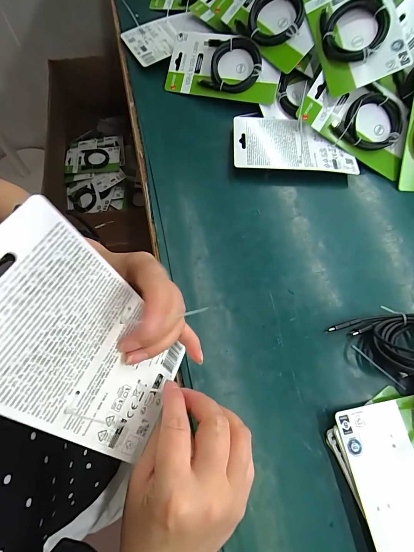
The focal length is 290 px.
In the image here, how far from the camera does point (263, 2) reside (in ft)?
1.460

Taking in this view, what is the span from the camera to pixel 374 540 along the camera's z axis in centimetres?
26.0

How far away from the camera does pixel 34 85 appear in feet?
3.169

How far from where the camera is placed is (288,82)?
0.454 m

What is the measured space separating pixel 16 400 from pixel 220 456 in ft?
0.412

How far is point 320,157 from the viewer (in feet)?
1.359

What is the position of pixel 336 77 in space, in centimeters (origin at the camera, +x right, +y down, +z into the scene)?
(19.1, -29.3, 42.6)

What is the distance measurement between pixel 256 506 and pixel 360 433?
4.88 inches

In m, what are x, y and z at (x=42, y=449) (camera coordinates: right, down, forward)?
(-0.135, 0.143, 0.238)

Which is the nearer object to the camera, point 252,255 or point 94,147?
point 252,255

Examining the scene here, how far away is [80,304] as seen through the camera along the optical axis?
180mm

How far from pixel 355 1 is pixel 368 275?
1.254 feet

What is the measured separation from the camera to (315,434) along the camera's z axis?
0.992 ft

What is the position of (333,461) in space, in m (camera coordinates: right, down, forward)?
(0.129, 0.188, 0.294)

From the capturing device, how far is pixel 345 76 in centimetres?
41.1

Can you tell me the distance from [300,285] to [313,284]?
0.65 inches

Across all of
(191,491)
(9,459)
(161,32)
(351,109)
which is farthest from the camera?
(161,32)

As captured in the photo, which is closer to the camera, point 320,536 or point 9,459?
point 9,459

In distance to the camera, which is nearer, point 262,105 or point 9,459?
point 9,459

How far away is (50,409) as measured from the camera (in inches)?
6.50

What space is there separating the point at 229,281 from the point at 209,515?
0.760 ft

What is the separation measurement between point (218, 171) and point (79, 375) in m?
0.335

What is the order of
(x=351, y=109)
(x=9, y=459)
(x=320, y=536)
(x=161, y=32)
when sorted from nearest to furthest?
(x=9, y=459)
(x=320, y=536)
(x=351, y=109)
(x=161, y=32)
